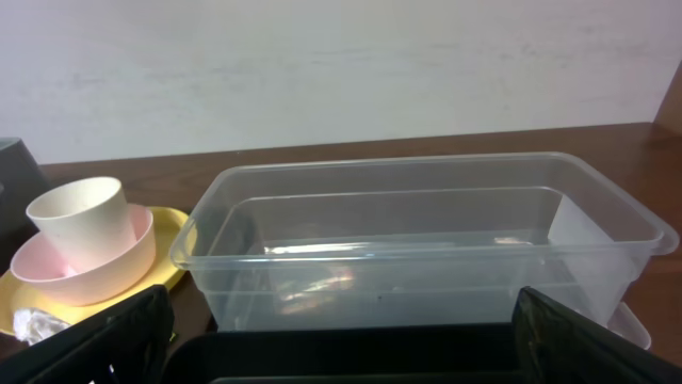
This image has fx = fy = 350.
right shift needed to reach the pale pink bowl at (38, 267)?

no

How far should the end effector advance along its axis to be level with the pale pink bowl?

18.3 cm

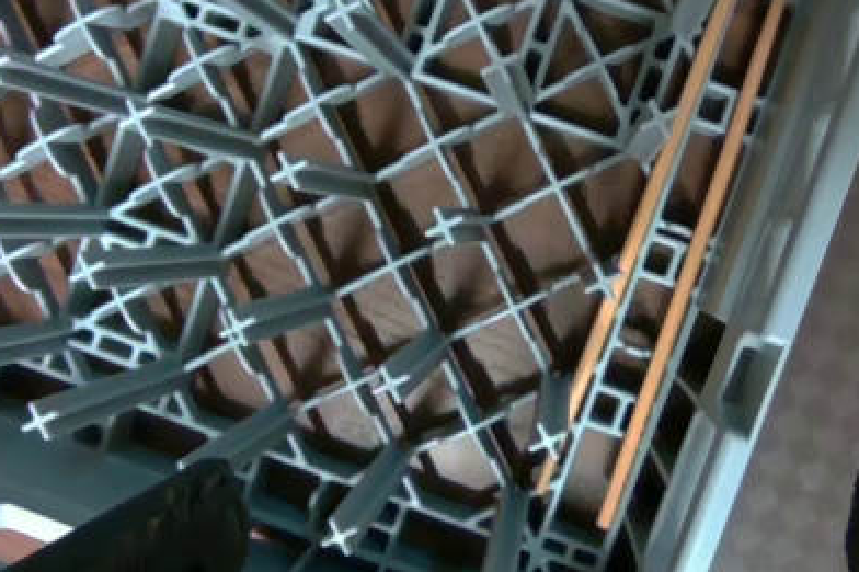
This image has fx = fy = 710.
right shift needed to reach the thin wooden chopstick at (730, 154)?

yes

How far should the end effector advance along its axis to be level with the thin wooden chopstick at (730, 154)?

21.1 cm

